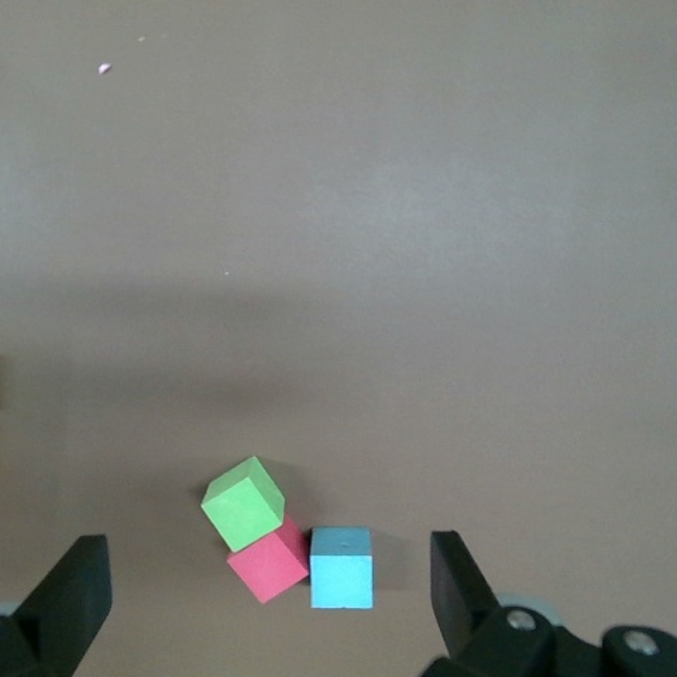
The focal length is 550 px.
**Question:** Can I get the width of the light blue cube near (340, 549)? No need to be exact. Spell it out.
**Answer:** Six centimetres.

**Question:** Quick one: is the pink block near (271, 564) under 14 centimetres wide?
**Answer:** Yes.

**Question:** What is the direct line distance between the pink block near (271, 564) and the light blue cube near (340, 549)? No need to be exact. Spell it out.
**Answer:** Seven centimetres.

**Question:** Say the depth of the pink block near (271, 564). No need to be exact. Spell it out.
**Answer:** Fifty-five centimetres.

